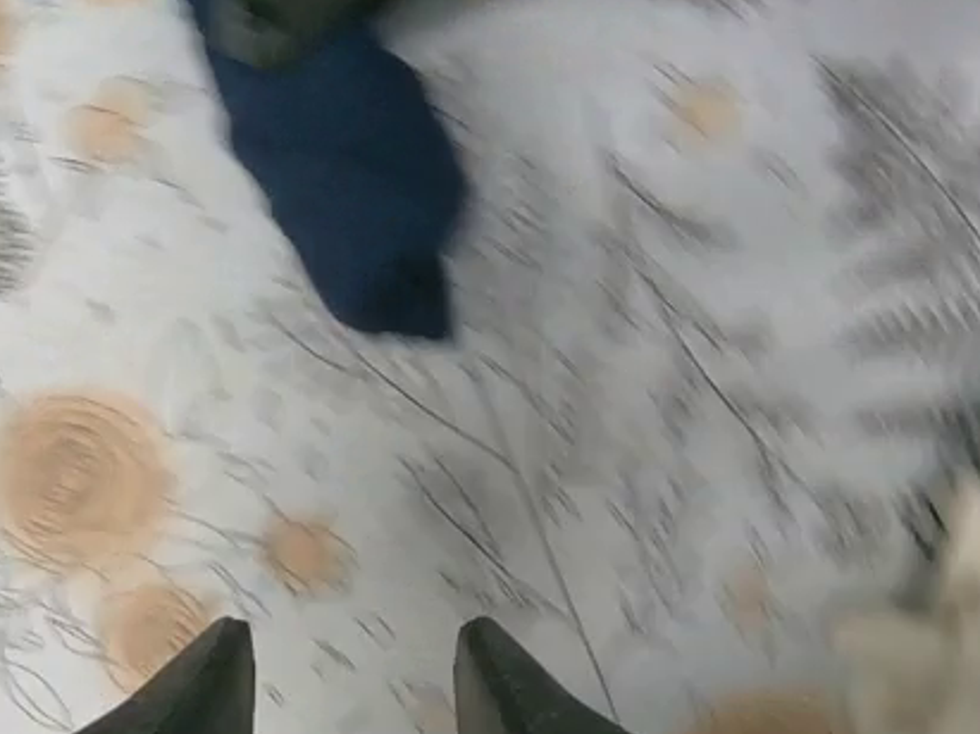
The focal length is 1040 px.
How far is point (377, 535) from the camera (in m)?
0.234
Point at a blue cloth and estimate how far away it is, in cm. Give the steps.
Position in the image: (337, 134)
Opposite edges: (244, 166), (409, 68)
Apparent span = √((409 - 244)² + (166 - 68)²) = 192 px
Real span ≈ 4.2 cm
Depth = focal length × real span / apparent span = 1040 × 4.2 / 192 = 22.8 cm
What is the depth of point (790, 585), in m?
0.236
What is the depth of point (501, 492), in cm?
23.4
